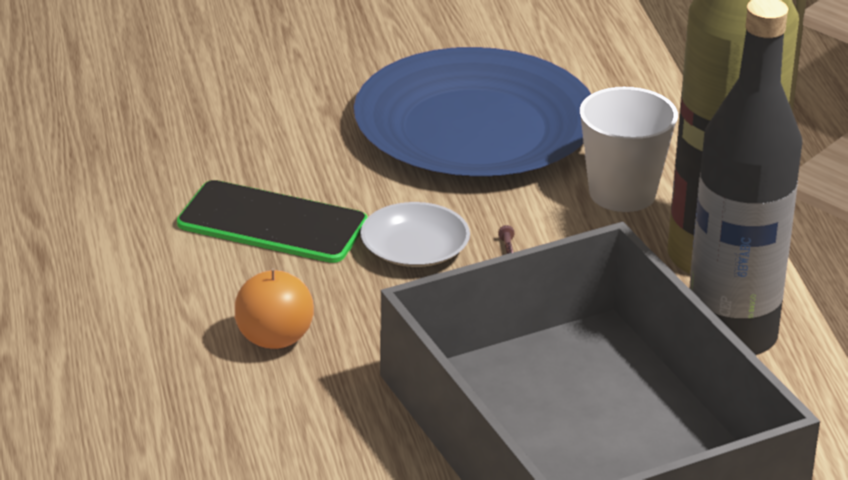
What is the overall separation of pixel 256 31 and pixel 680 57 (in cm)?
138.6

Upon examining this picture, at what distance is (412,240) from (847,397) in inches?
15.72

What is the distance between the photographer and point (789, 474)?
5.798 ft

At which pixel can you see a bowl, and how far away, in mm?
[415,234], 2078 mm

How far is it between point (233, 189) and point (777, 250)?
0.501 meters

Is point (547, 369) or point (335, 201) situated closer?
point (547, 369)

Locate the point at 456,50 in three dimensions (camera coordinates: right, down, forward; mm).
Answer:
(31, -180, 2298)

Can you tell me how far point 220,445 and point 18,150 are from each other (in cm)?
46.1

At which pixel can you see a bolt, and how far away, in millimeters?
[506, 237], 2066 millimeters

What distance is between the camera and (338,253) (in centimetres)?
204.5

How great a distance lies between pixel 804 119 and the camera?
11.473 ft

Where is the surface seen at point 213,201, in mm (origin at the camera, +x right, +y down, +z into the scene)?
(-183, -34, 2107)

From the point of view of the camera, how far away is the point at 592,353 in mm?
1946

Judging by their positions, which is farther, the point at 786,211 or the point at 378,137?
the point at 378,137

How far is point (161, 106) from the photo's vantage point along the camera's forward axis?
7.380 feet

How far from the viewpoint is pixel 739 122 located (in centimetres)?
184.0

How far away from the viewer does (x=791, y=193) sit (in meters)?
1.876

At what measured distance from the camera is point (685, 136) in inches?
78.05

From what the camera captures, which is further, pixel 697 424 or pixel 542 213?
pixel 542 213
